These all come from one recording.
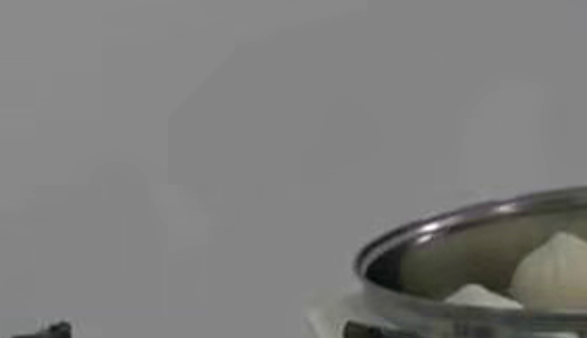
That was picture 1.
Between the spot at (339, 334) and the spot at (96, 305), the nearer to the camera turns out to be the spot at (339, 334).
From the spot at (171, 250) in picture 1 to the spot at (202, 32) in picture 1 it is 223 mm.
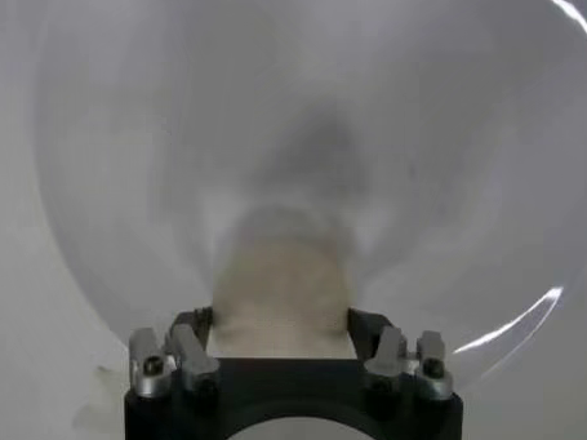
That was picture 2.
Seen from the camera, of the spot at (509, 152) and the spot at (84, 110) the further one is the spot at (509, 152).
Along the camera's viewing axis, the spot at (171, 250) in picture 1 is 693 mm out.
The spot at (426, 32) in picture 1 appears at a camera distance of 714 mm.
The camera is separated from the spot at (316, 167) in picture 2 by 251 mm.
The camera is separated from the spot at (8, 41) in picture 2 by 229 mm.
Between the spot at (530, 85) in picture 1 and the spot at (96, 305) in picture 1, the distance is 495 mm.
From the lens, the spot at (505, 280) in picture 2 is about 266 mm away.
